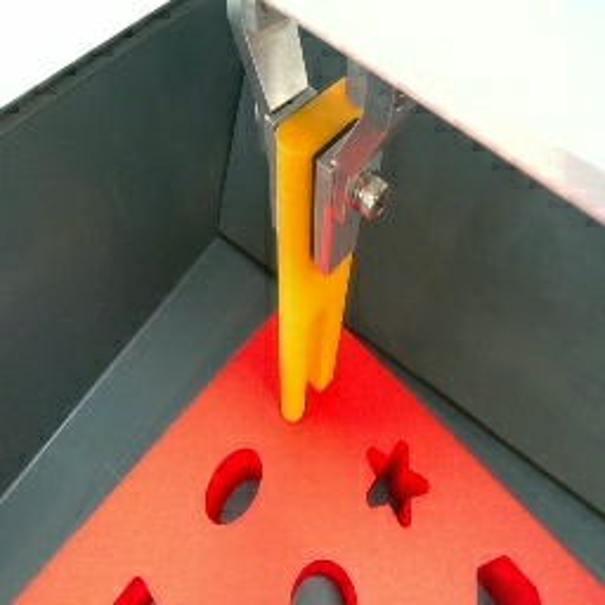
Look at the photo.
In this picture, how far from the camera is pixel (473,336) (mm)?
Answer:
Along the camera's viewing axis, pixel (473,336) is 274 mm out.
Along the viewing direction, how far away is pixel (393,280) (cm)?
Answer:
From the viewpoint of this photo, pixel (393,280) is 29.6 cm away.
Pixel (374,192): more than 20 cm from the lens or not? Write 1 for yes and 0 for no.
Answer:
0
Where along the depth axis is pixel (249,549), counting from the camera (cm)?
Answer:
Pixel (249,549) lies at roughly 19.8 cm from the camera.
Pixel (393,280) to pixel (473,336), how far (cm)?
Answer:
Pixel (473,336) lies at a distance from pixel (393,280) of about 6.7 cm.
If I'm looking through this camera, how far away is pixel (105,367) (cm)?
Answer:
Looking through the camera, pixel (105,367) is about 29.6 cm away.
